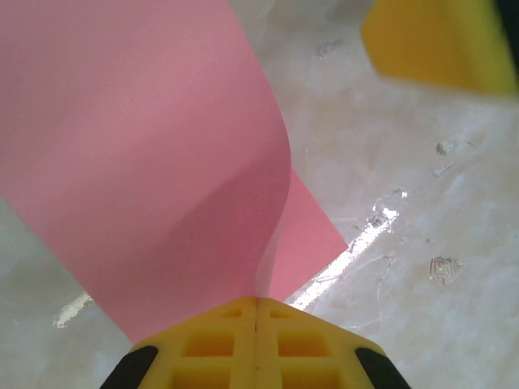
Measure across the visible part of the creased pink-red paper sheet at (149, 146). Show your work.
True size ≈ 11.1 cm
Edges: (16, 211), (269, 89)
Size in the image = √((269 - 16)² + (211 - 89)²) = 281 px
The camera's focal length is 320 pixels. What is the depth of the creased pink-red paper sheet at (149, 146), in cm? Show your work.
Distance = focal length · true size / size in the image = 320 · 11.1 / 281 = 12.6 cm
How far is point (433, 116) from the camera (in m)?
0.15
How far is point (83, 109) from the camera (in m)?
0.12
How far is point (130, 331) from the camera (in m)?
0.13
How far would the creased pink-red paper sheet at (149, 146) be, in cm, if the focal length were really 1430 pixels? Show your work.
Distance = focal length · true size / size in the image = 1430 · 11.1 / 281 = 56.5 cm
